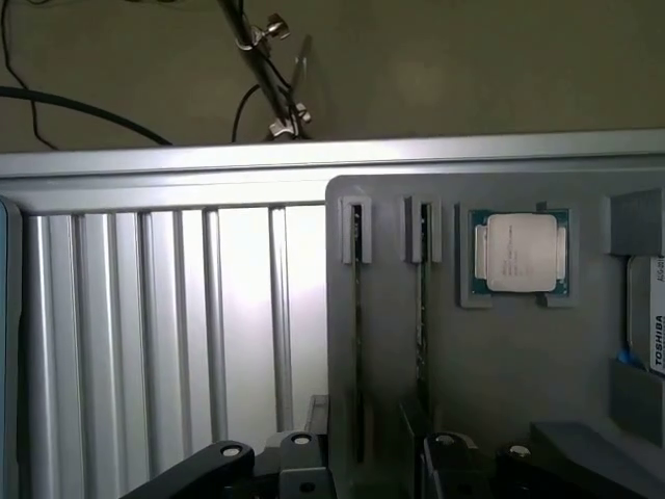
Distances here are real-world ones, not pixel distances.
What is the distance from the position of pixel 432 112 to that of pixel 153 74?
0.763 metres

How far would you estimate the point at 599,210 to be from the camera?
0.758 ft

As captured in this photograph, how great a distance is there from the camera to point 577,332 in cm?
23.2

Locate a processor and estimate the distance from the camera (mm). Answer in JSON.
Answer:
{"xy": [516, 255], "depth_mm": 219}

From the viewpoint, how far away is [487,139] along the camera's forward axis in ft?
0.786

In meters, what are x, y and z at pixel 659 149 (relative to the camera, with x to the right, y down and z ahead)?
(0.193, -0.062, 0.238)

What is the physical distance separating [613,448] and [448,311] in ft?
0.345

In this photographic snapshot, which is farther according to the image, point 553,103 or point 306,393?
point 553,103

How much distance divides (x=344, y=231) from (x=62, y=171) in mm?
174

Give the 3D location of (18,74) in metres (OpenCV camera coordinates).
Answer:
(-0.860, -0.494, 1.110)

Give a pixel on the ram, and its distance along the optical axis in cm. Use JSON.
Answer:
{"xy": [356, 312], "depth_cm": 23.1}

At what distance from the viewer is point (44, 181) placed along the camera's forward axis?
0.803 ft

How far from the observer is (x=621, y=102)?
3.552 feet

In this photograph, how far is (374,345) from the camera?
233 millimetres

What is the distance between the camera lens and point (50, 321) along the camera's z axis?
0.245m

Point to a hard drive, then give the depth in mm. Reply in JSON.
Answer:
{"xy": [648, 312], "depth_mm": 209}

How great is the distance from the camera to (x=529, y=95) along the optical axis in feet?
3.568

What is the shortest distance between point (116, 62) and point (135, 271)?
1115 mm

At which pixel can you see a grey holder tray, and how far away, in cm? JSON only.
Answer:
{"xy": [500, 385], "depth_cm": 23.4}

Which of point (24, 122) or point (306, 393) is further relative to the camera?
point (24, 122)
